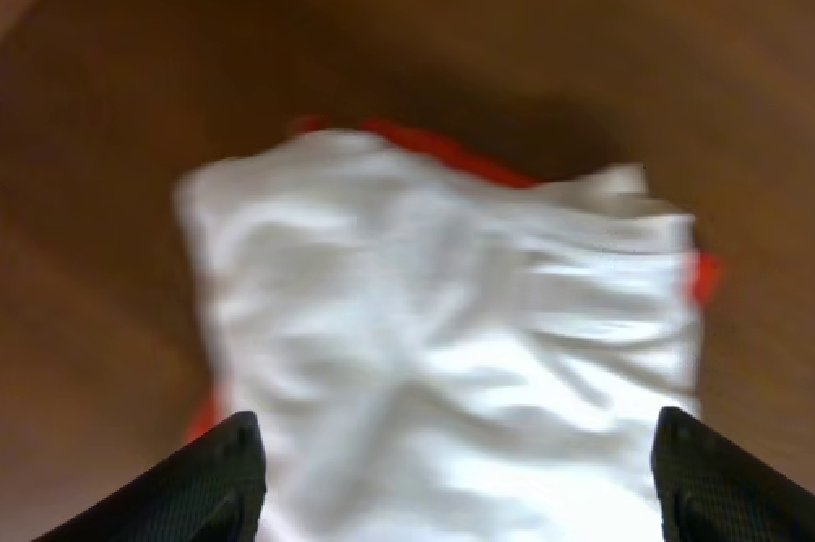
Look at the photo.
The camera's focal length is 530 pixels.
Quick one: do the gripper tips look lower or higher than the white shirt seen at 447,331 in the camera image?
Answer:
Lower.
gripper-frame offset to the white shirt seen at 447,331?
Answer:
0.2 in to the left / 1.5 in down / 3.4 in forward.
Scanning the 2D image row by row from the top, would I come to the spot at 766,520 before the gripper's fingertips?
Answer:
No.
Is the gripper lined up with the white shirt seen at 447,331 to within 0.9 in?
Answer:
No.
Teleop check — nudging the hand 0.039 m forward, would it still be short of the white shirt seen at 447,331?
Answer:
Yes.
